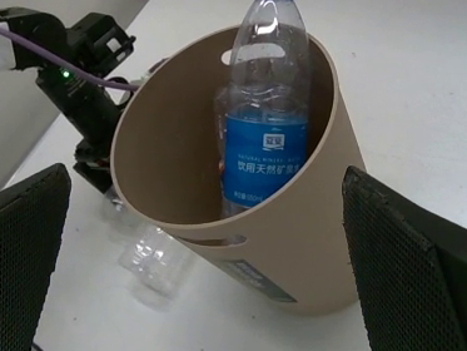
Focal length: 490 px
Quick sanity check: is the bottle at (266, 125) closer than 10 cm to the end effector tips? Write 1 for yes and 0 for no. Answer: 0
